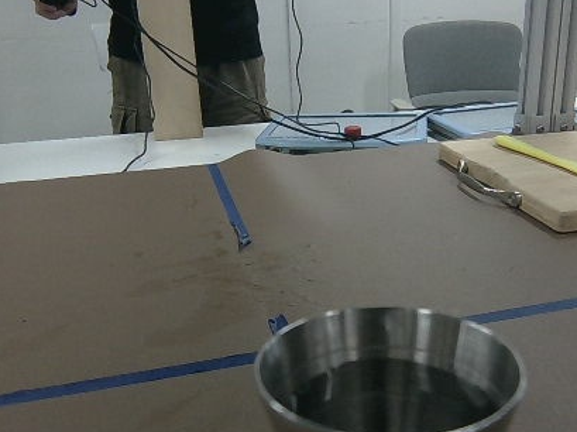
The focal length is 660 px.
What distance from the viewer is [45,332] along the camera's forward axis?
15.22 inches

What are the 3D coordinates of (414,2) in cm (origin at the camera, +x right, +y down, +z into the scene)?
(50.9, -86.7, 266.0)

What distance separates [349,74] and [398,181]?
2143mm

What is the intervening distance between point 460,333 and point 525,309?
0.209 meters

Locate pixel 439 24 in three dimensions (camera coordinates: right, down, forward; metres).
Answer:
(0.535, -0.678, 2.317)

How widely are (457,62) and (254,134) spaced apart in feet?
4.229

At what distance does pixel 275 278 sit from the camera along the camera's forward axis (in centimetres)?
43.7

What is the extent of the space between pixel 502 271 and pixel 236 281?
17.8 centimetres

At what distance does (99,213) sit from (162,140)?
736 mm

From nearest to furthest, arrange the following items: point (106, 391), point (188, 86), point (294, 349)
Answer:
1. point (294, 349)
2. point (106, 391)
3. point (188, 86)

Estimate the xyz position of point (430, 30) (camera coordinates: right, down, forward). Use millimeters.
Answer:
(502, -653, 2303)

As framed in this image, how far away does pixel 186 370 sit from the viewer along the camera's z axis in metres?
0.340

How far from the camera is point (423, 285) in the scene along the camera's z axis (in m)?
0.416

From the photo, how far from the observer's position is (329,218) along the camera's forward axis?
543 millimetres

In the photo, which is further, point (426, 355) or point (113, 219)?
point (113, 219)

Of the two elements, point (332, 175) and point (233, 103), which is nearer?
point (332, 175)

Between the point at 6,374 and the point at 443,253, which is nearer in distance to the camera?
the point at 6,374

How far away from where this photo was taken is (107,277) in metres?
0.454

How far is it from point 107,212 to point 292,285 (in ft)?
0.753

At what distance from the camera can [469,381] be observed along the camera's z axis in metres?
0.185

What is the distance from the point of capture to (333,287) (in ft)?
1.381

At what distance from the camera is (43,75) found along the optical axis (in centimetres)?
241.4

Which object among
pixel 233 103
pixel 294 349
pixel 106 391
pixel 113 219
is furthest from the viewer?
pixel 233 103
